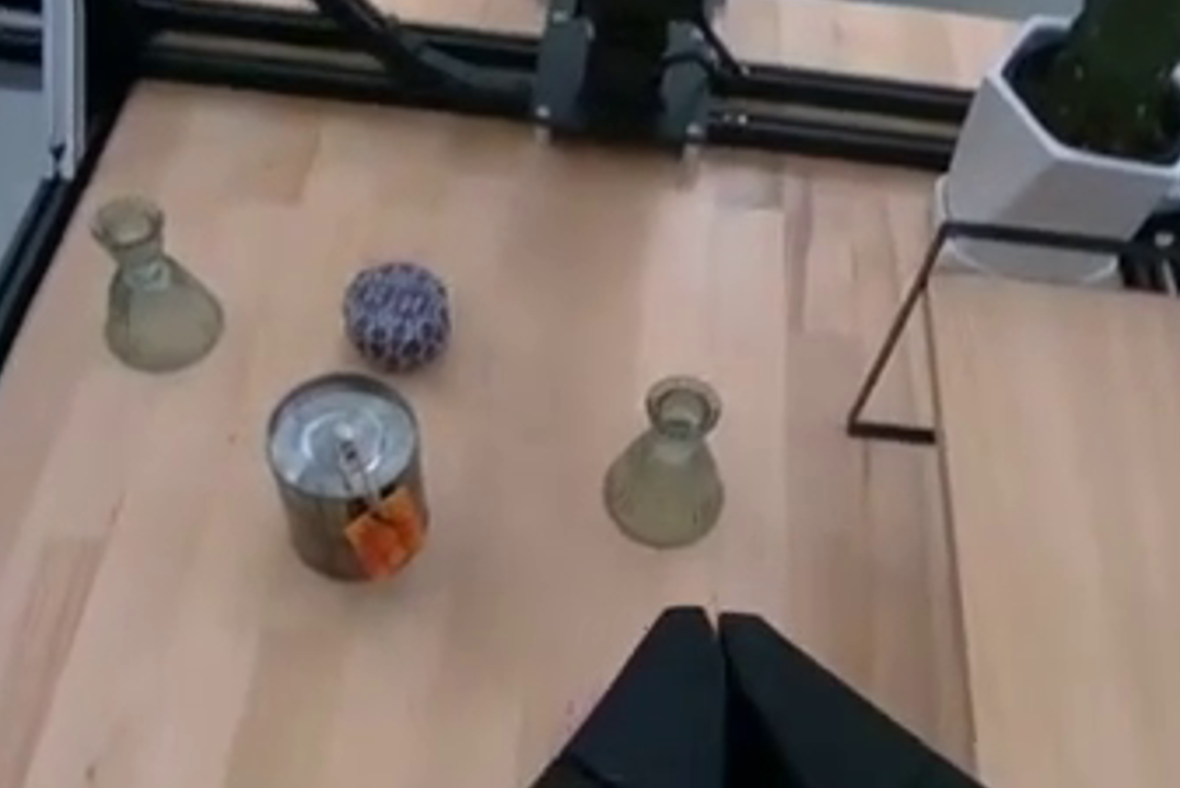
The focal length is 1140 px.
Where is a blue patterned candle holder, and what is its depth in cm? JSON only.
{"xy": [397, 295], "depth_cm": 67.2}
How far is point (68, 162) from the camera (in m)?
0.752
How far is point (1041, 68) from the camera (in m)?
0.698
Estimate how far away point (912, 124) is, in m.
0.836
